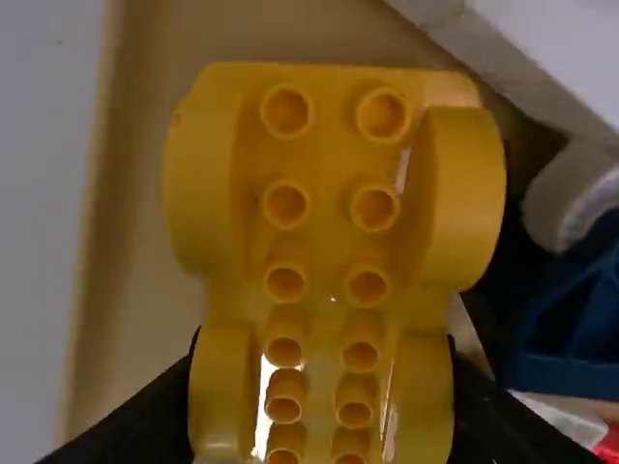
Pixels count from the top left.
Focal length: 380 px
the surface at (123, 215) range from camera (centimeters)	9.7
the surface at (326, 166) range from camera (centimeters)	7.0
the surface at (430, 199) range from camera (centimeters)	6.2
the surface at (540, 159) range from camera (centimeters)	8.6
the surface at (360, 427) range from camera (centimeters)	8.4
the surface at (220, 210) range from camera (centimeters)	6.4
